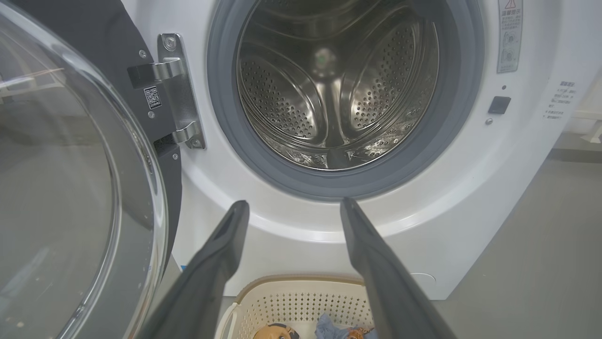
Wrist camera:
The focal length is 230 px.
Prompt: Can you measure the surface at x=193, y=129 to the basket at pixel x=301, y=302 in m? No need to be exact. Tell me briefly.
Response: It's about 0.37 meters.

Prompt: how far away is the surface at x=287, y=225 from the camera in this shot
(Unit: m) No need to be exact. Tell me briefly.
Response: Estimated at 0.39 meters.

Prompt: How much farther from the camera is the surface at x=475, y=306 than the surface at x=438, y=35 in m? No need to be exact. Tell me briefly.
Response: Estimated 0.25 meters.

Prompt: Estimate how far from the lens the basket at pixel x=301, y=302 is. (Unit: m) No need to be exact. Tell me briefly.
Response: That's 0.45 meters.

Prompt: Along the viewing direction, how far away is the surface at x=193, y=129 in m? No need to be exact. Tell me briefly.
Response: The depth is 0.29 meters.

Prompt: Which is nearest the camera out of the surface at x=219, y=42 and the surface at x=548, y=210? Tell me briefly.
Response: The surface at x=219, y=42 is the nearer one.

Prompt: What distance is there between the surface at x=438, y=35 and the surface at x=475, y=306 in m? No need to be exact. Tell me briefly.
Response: Roughly 0.58 meters.

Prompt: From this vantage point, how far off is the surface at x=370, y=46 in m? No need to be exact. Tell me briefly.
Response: The surface at x=370, y=46 sits about 0.52 meters away.

